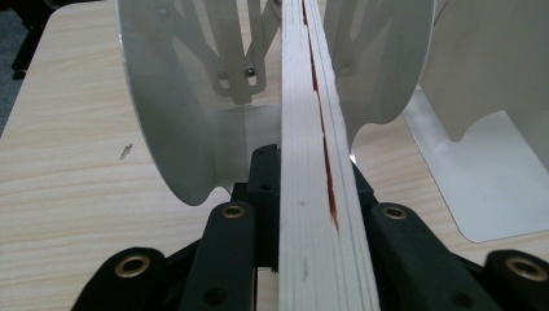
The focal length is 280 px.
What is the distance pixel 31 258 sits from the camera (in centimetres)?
19.1

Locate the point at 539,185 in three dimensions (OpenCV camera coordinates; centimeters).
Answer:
(19.6, 2.3, 20.5)

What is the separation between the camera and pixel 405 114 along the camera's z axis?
0.241 m

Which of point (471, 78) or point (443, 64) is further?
point (443, 64)

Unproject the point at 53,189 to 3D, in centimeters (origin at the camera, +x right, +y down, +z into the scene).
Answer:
(-17.0, 2.7, 21.6)

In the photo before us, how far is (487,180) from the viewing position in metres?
0.209

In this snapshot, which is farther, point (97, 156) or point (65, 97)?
point (65, 97)

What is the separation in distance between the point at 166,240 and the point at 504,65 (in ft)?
0.767

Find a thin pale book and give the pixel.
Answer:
[317, 195]

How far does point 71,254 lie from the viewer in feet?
0.629

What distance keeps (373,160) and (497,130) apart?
11.0 centimetres

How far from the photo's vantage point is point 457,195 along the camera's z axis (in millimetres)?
204

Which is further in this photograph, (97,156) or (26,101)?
(26,101)

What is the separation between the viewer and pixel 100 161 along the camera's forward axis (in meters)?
0.227

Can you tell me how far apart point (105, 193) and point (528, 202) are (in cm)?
31.2

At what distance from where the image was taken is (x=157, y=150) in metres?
0.061

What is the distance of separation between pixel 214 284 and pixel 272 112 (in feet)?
0.667

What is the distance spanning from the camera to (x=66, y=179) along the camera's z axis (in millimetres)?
220
